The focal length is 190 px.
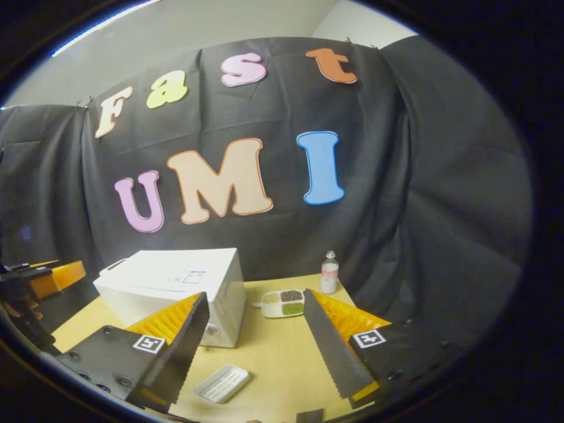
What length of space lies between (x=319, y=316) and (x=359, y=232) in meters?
0.705

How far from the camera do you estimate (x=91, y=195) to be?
0.581 meters

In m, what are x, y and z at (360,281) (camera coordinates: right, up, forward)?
(0.400, -0.381, 0.811)

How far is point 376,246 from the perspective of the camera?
0.776 m

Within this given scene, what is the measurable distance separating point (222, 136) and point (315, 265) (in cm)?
69.0

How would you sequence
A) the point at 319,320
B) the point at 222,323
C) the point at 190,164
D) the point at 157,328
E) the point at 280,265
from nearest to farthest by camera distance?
the point at 157,328 → the point at 319,320 → the point at 222,323 → the point at 190,164 → the point at 280,265

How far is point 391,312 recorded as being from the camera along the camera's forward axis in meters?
0.768

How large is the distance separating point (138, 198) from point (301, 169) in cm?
68.1

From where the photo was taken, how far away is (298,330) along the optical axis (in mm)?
454

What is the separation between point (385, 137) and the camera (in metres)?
0.643

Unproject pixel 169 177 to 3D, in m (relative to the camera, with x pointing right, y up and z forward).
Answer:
(-0.429, 0.154, 0.622)

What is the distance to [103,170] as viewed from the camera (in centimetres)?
56.6

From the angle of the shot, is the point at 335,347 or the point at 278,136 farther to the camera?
the point at 278,136

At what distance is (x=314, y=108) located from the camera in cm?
61.8

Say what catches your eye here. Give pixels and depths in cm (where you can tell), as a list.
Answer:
- bench [281,364]
- microwave oven [170,285]: 36.2 cm
- white ribbed rectangular plastic dish [221,383]
- bottle [329,273]: 59.7 cm

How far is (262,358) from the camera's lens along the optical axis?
13.60 inches

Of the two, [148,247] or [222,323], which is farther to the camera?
[148,247]

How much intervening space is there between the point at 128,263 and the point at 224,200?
0.443 meters
